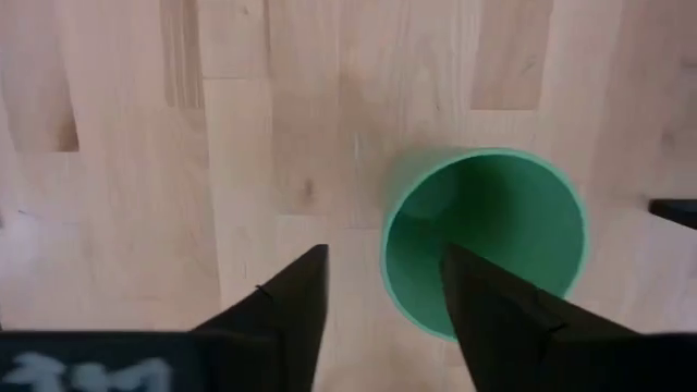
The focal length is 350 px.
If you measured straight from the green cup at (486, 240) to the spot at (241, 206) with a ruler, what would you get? Roughly 17.4 centimetres in a straight line.
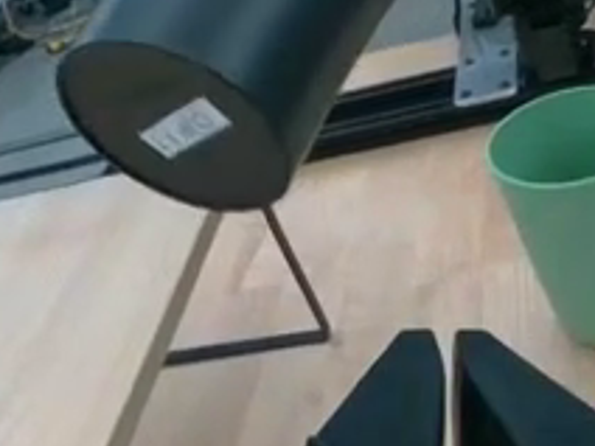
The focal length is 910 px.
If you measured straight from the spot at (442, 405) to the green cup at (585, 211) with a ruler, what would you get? Roughly 35.0 centimetres in a straight line.
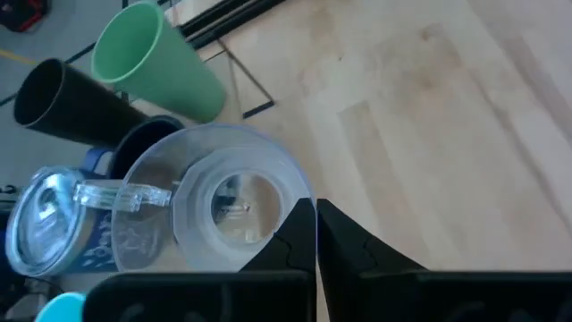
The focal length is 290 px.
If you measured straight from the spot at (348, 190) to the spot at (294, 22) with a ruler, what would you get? Roughly 34.2 centimetres in a straight line.
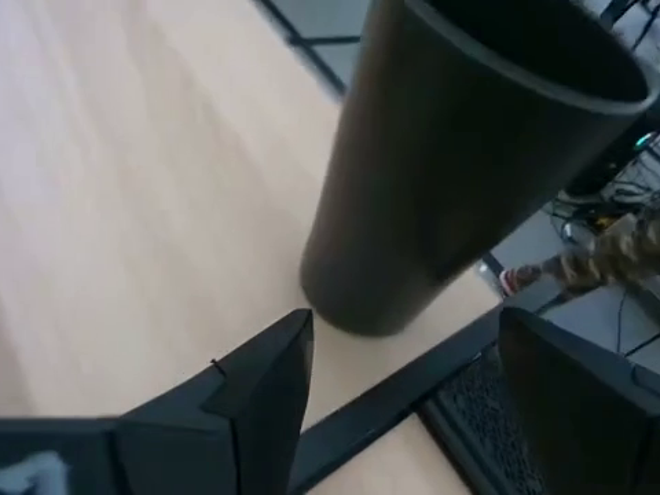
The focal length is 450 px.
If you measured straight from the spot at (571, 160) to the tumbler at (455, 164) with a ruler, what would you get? Roughly 2.9 centimetres in a straight line.
